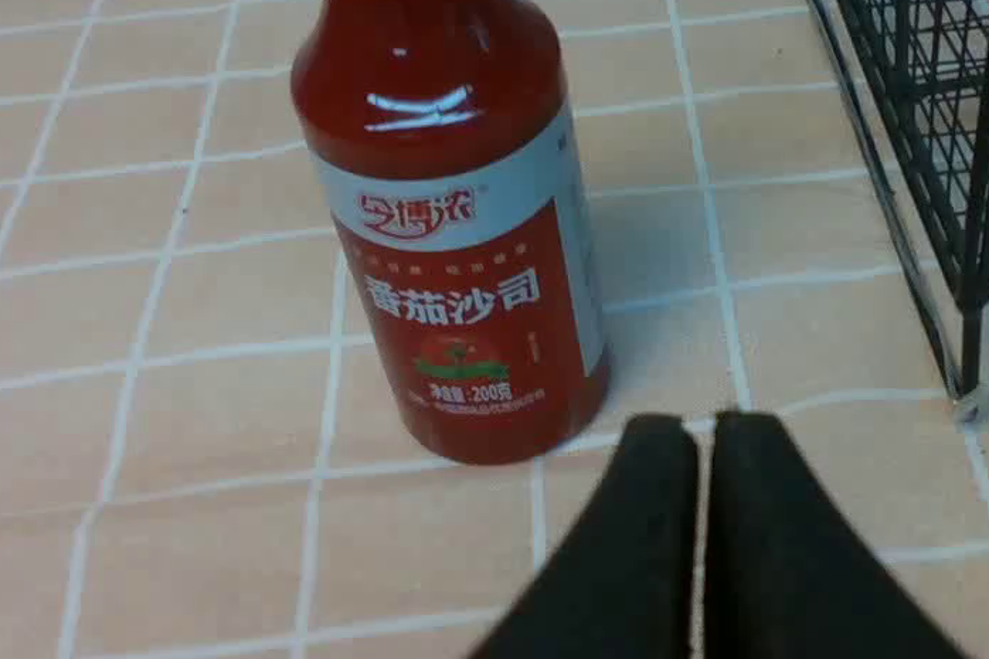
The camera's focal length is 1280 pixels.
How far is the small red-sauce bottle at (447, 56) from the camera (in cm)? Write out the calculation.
True span ≈ 4.8 cm
Edges: (290, 80), (558, 40)
Apparent span = √((558 − 290)² + (80 − 40)²) = 271 px
Depth = focal length × true span / apparent span = 1280 × 4.8 / 271 = 22.7 cm
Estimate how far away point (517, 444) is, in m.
0.280
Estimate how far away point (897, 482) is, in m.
0.275
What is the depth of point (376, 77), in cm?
21.9
